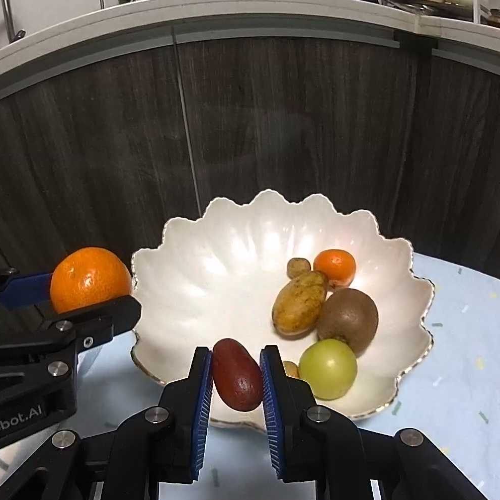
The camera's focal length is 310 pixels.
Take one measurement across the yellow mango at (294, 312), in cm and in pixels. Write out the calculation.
True size ~ 7.0 cm
Endpoints: (285, 338), (311, 271)
Apparent size = sqrt((311 - 285)**2 + (338 - 271)**2) = 72 px
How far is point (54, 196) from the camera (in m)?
0.440
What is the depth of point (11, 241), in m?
0.461
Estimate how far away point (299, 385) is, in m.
0.091
